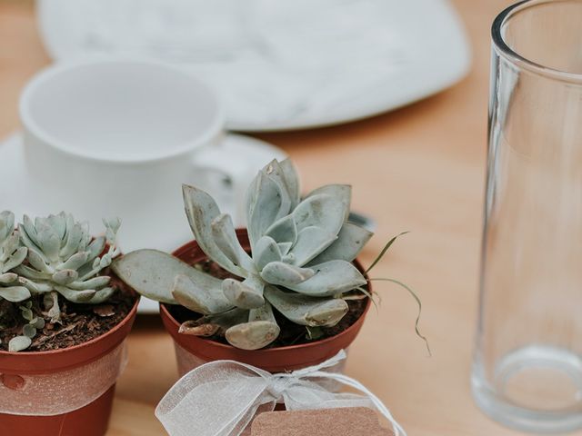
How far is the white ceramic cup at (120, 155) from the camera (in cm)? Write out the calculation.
Opposite edges: (21, 127), (223, 127)
True size ≈ 7.7 cm
Apparent size = 223 − 21 = 202 px
Focal length ≈ 1580 px
Depth = focal length × true size ÷ apparent size = 1580 × 7.7 ÷ 202 = 60.2 cm
